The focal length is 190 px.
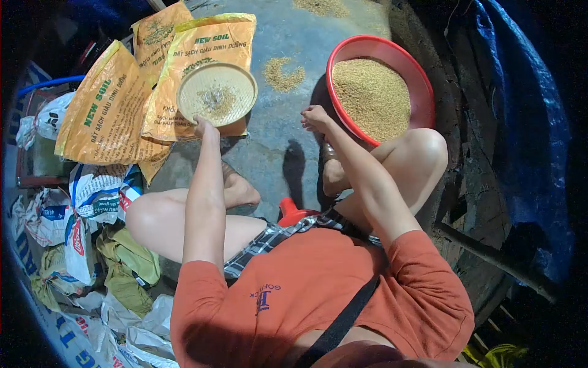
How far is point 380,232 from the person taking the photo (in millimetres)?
257

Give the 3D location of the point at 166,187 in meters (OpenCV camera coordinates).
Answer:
(-0.528, 0.017, 0.660)

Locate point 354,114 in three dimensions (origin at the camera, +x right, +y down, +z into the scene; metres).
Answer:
(0.220, -0.242, 0.613)

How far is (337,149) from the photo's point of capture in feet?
1.25

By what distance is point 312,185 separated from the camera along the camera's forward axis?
2.204ft

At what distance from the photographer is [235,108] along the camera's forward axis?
21.46 inches

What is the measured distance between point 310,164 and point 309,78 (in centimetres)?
33.7

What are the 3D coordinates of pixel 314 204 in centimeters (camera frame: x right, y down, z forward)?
(7.9, 7.6, 67.3)

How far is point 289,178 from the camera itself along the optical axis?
66.8 cm

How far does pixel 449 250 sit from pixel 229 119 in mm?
1154

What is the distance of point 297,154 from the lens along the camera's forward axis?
667 mm

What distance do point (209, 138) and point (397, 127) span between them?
2.229ft

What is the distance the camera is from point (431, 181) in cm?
26.0

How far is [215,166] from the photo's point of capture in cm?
38.8

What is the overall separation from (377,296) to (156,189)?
82.5 cm

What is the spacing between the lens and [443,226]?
705mm
